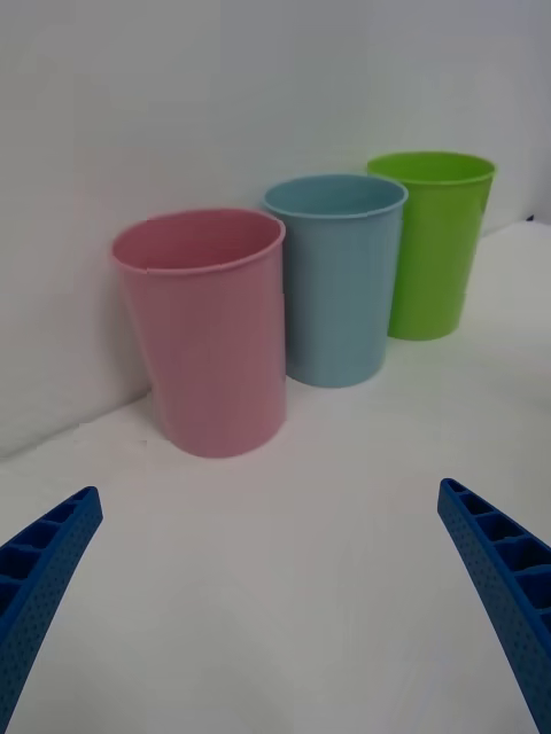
Query: What is the longest measurement of the pink bin?
Result: about 27 centimeters
Query: How far off is the pink bin from whoever took this picture?
Result: about 39 centimeters
Query: How much is the width of the pink bin?
Result: about 15 centimeters
